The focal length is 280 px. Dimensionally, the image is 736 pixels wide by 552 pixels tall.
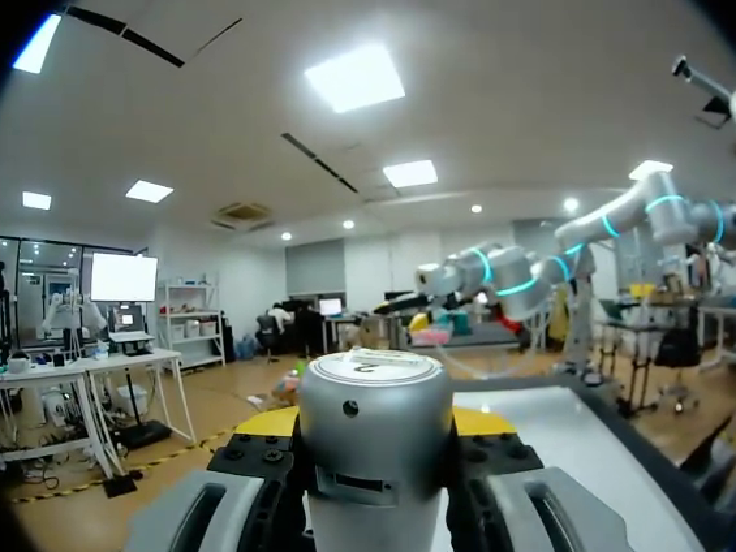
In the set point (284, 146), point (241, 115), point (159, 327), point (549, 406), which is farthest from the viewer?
point (159, 327)

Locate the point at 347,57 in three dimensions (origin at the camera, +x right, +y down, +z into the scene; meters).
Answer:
(-0.154, -1.432, 1.386)

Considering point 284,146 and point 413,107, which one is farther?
point 284,146

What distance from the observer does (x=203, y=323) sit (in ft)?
13.823

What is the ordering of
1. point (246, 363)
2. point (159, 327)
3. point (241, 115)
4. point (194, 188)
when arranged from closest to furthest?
point (241, 115), point (194, 188), point (159, 327), point (246, 363)

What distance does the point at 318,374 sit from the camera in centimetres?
7.7

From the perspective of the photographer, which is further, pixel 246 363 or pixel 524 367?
pixel 246 363

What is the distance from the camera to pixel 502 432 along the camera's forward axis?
0.072 metres

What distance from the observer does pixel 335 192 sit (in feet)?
12.467

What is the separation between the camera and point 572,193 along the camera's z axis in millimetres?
3448

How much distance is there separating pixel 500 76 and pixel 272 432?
2.412 metres

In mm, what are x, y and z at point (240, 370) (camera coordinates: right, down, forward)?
(-2102, 1512, 3982)

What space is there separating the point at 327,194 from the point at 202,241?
269.6 centimetres

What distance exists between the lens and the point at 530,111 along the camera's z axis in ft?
6.176

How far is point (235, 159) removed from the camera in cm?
257.9

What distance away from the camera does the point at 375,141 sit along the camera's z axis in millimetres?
2605

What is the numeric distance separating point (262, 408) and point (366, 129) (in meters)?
2.939

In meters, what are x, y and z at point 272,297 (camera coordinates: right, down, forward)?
(-2.052, 0.447, 5.702)

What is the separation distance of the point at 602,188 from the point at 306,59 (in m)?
4.521

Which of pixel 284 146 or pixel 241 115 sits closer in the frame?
pixel 241 115

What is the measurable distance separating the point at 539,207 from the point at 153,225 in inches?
272.35

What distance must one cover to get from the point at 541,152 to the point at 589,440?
3.296 m

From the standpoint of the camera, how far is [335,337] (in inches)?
207.82
